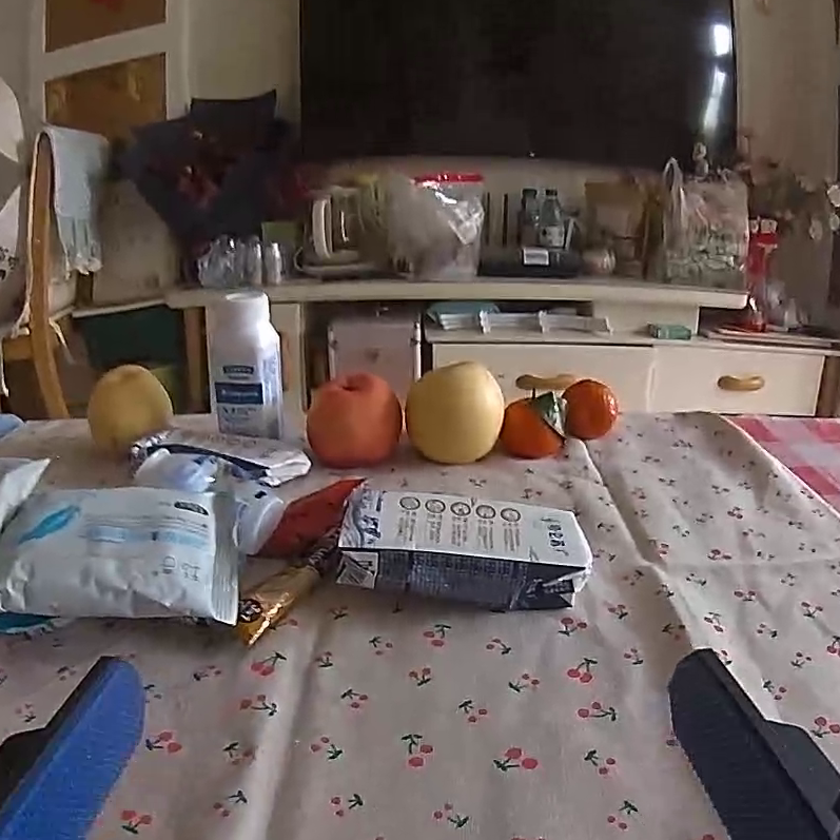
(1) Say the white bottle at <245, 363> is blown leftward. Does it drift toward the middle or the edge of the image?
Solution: the edge
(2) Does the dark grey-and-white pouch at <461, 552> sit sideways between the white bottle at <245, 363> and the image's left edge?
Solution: no
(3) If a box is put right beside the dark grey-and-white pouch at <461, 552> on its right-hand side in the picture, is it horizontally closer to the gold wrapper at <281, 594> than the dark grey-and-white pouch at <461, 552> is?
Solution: no
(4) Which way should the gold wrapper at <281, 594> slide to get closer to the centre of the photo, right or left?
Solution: right
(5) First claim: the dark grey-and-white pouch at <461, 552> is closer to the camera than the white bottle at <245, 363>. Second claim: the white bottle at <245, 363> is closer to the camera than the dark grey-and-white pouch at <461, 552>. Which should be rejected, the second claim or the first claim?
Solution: the second claim
